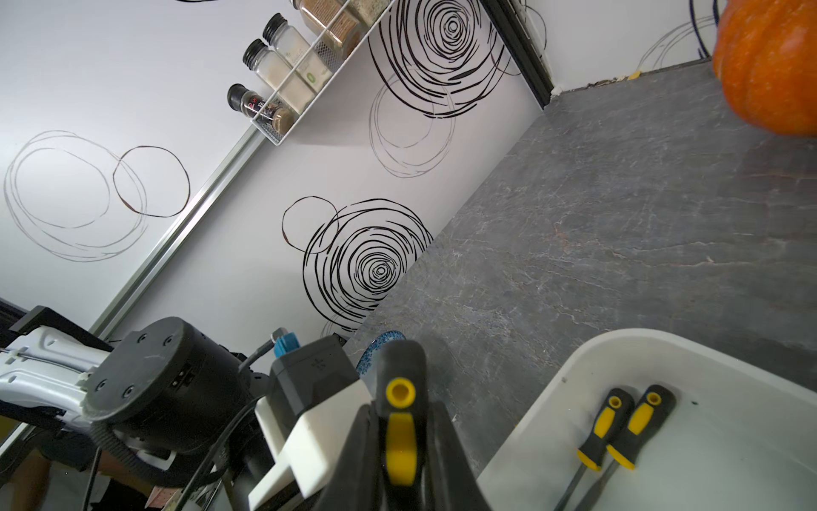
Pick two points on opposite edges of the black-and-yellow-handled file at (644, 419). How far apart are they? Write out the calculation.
True size ≈ 6.1 cm
Edges: (617, 461), (665, 388)
Size in pixels = sqrt((665 - 617)^2 + (461 - 388)^2) = 87 px
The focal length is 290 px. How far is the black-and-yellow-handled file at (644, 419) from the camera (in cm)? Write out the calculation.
Distance = focal length * true size / size in pixels = 290 * 6.1 / 87 = 20.3 cm
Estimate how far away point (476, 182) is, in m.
0.689
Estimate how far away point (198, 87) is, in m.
0.491
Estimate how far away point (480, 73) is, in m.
0.624
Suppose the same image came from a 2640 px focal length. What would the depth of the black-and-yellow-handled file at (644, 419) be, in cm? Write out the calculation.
Distance = focal length * true size / size in pixels = 2640 * 6.1 / 87 = 185.1 cm
